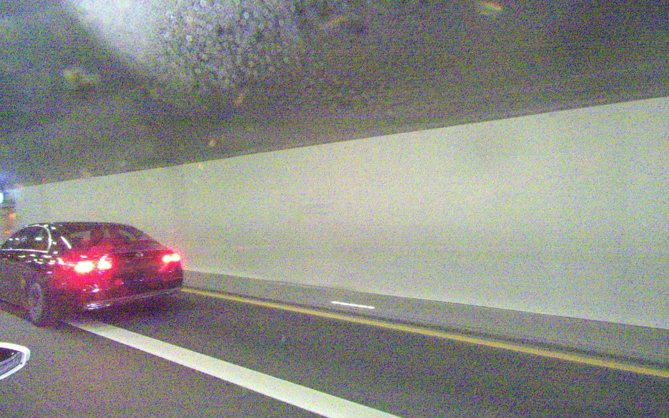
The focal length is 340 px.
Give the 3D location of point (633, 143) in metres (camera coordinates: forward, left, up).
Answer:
(4.83, -4.18, 0.88)

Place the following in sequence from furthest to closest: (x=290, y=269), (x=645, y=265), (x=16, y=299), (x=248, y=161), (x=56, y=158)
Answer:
(x=56, y=158) > (x=248, y=161) > (x=290, y=269) > (x=16, y=299) > (x=645, y=265)

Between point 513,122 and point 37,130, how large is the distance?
16183 mm

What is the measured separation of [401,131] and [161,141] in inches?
286

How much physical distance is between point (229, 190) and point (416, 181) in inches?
205

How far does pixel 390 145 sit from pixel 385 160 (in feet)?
1.00

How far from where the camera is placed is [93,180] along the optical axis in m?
13.1

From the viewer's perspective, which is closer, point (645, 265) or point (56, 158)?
point (645, 265)

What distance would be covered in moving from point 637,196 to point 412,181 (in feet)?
10.8

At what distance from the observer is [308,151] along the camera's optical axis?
7.67 meters

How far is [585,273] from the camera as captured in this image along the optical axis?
507 centimetres

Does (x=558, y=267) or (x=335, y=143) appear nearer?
(x=558, y=267)

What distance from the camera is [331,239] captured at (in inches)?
297

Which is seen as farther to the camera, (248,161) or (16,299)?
(248,161)

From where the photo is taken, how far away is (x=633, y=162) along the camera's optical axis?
486 centimetres

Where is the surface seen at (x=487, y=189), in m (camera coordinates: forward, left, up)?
(5.90, -2.62, 0.32)

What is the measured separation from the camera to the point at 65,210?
14.9 m

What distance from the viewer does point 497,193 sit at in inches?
230

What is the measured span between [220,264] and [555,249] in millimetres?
7660

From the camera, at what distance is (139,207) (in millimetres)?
11792

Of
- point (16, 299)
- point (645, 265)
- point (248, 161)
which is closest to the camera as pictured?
point (645, 265)

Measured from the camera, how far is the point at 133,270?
4552 mm

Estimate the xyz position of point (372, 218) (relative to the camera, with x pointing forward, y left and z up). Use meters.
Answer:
(7.07, -0.79, -0.19)
